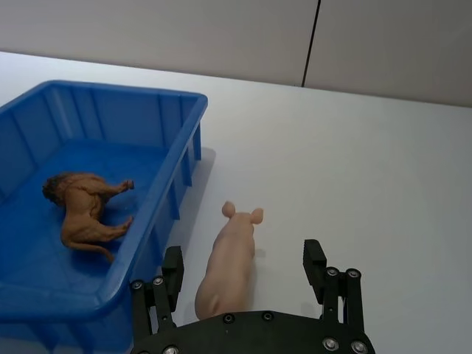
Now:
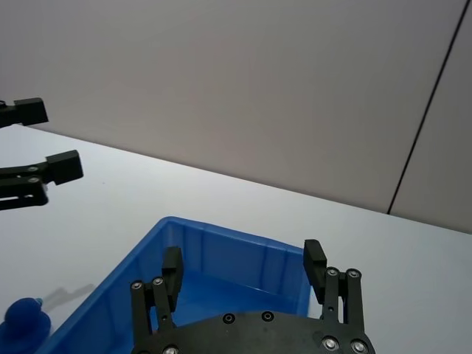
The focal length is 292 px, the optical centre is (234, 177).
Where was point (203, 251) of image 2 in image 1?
[98, 114]
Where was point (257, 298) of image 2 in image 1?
[161, 154]
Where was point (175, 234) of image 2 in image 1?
[63, 98]
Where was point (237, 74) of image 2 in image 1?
out of view
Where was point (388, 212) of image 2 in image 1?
[302, 84]
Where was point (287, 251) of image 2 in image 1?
[181, 96]
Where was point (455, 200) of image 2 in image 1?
[359, 62]
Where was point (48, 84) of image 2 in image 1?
out of view
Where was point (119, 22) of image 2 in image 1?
out of view
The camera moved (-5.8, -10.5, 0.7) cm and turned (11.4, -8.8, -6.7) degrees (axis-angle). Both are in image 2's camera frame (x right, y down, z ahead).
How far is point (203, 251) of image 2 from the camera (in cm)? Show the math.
Match in image 1: (98, 114)
Lens distortion: small
Without the rotation = (98, 114) rotated by (-11.4, 8.8, 6.7) degrees = (156, 163)
Shift in y = 163 - 251 = -88 px
Pixels from centre = 163 - 177 = -14 px
Depth = (focal length * move down - pixels from centre * move ahead) / shift = (292 * (-10.5) - (-14) * 0.7) / (-88) = (-3066 - (-9.8)) / (-88) = -3056.2 / (-88) = 34.7 cm
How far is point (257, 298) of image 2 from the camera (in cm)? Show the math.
Match in image 1: (161, 154)
Lens distortion: small
Without the rotation = (161, 154) rotated by (-11.4, 8.8, 6.7) degrees = (207, 207)
Shift in y = 207 - 298 = -91 px
Pixels from centre = 207 - 177 = 30 px
Depth = (focal length * move down - pixels from centre * move ahead) / shift = (292 * (-10.5) - 30 * 0.7) / (-91) = (-3066 - 21) / (-91) = -3087 / (-91) = 33.9 cm
